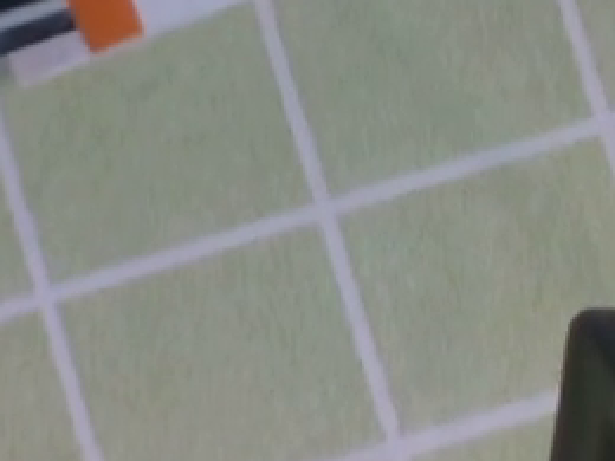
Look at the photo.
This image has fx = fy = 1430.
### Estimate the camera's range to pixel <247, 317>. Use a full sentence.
Relative to the camera, pixel <247, 317> sits at a depth of 0.235 m.

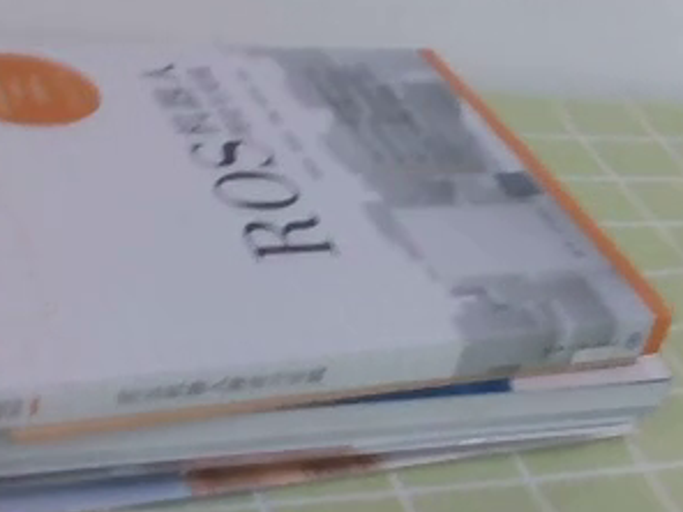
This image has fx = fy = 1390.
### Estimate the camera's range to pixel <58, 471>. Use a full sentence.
Relative to the camera, pixel <58, 471> sits at a depth of 0.395 m.

